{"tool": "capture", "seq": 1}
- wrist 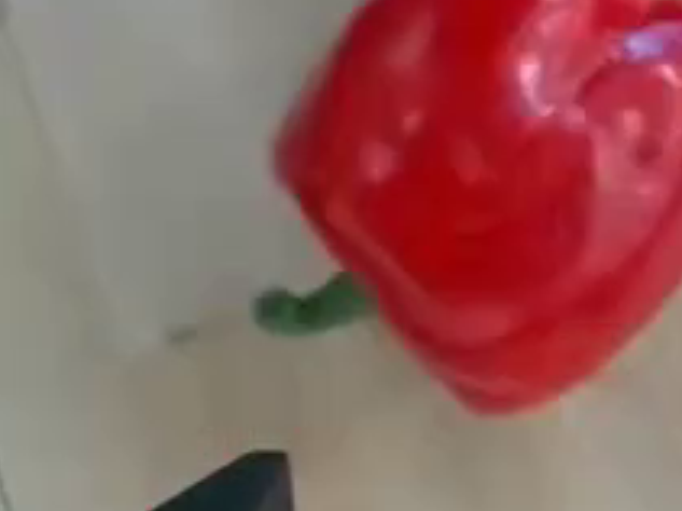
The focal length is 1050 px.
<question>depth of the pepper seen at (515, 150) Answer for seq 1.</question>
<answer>161 millimetres</answer>
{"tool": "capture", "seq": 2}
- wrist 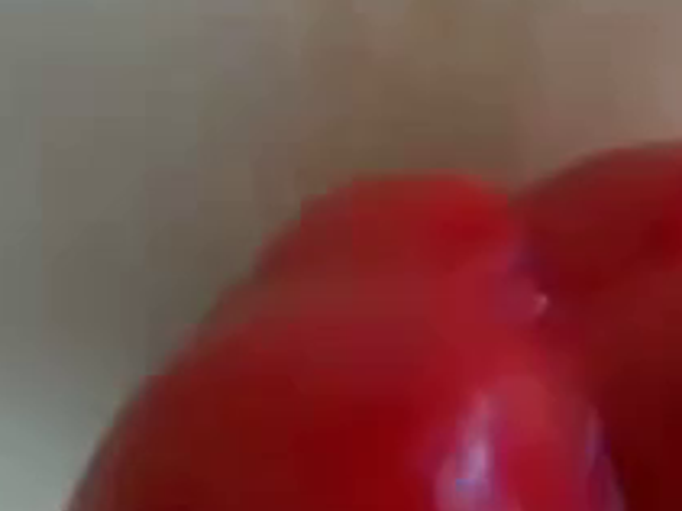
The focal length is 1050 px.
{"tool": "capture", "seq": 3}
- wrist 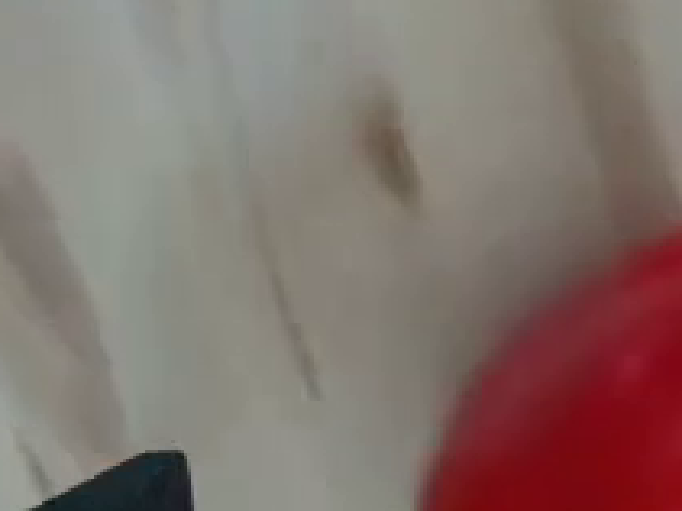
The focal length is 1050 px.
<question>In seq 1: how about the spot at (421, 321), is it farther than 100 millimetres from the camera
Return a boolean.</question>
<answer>true</answer>
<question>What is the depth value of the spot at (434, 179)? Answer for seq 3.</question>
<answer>195 millimetres</answer>
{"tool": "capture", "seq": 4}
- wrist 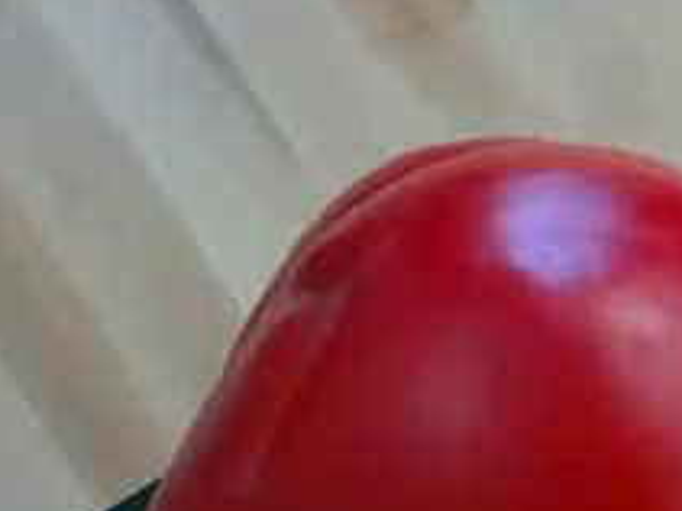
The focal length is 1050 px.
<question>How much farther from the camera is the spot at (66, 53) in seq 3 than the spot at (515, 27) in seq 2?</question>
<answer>99 millimetres</answer>
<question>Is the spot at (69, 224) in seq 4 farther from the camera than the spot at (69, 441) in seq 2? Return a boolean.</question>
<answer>true</answer>
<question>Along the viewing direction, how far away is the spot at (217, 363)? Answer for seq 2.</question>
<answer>74 millimetres</answer>
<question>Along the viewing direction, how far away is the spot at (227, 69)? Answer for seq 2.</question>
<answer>101 millimetres</answer>
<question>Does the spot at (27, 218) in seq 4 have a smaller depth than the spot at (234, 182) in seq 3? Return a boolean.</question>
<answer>false</answer>
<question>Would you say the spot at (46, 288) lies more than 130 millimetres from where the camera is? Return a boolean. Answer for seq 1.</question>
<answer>true</answer>
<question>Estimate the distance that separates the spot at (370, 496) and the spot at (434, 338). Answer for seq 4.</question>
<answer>10 millimetres</answer>
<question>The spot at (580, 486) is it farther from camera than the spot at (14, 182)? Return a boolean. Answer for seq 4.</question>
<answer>false</answer>
